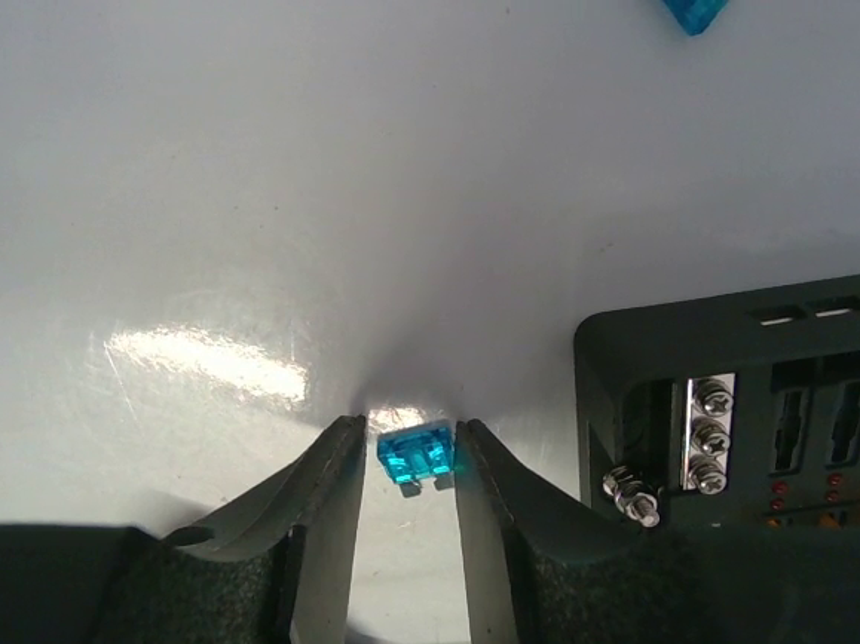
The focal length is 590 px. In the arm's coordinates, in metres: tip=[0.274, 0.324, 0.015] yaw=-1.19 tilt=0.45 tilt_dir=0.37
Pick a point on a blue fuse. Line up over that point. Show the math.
Blue fuse: at (416, 454)
Spot straight below the gripper: (398, 430)
Error right in the picture ~ 0.005 m
Error up in the picture ~ -0.004 m
Picture right, in the arm's axes = (cos(yaw), sin(yaw)) = (cos(-1.19), sin(-1.19)) = (0.372, -0.928)
Picture up, in the arm's axes = (-sin(yaw), cos(yaw)) = (0.928, 0.372)
Move = error right * picture right + error up * picture up = 0.005 * (0.372, -0.928) + (-0.004) * (0.928, 0.372) = (-0.002, -0.006) m
New position = tip + move = (0.274, 0.324) + (-0.002, -0.006) = (0.272, 0.318) m
Length of the move = sqrt((-0.002)**2 + (-0.006)**2) = 0.006 m
Lined up to begin with (within 0.02 m)? 0.006 < 0.02, so yes
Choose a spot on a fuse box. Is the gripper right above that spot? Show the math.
Fuse box: at (743, 423)
Spot straight below the gripper: (398, 430)
Error right in the picture ~ 0.074 m
Error up in the picture ~ 0.015 m
Picture right, in the arm's axes = (cos(yaw), sin(yaw)) = (cos(-1.19), sin(-1.19)) = (0.372, -0.928)
Picture up, in the arm's axes = (-sin(yaw), cos(yaw)) = (0.928, 0.372)
Move = error right * picture right + error up * picture up = 0.074 * (0.372, -0.928) + 0.015 * (0.928, 0.372) = (0.041, -0.063) m
New position = tip + move = (0.274, 0.324) + (0.041, -0.063) = (0.315, 0.261) m
Length of the move = sqrt(0.041**2 + (-0.063)**2) = 0.075 m
Lined up (within 0.02 m)? 0.075 >= 0.02, so no
